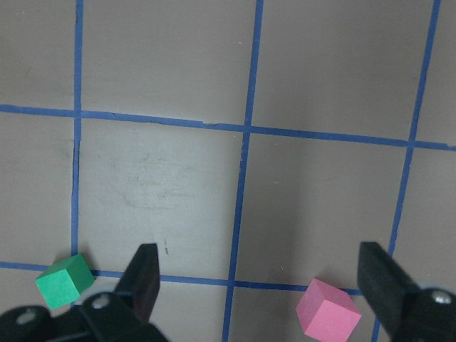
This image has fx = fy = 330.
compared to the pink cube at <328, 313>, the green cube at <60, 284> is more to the left in this shot.
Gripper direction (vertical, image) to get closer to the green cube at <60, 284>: down.
